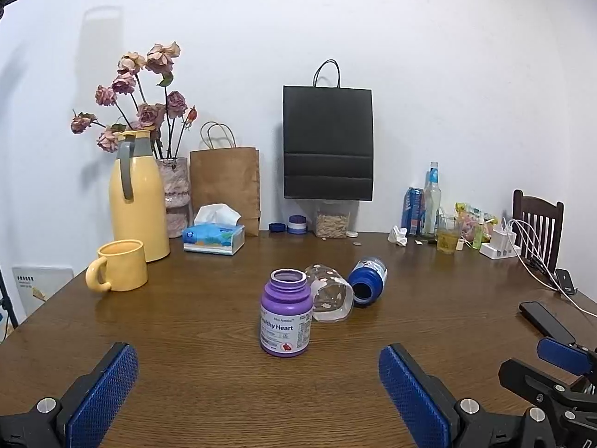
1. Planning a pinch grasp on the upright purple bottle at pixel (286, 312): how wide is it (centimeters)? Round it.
6cm or so.
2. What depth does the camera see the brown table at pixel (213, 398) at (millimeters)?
Maybe 275mm.
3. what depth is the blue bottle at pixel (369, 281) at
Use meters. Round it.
I'd say 0.43m.
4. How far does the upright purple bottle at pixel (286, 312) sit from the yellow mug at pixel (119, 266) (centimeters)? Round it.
Around 33cm, point to point.
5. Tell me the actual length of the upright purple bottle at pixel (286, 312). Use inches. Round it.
It comes to about 4in.
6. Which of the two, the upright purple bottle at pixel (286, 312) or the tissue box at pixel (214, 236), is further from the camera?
The tissue box is further away.
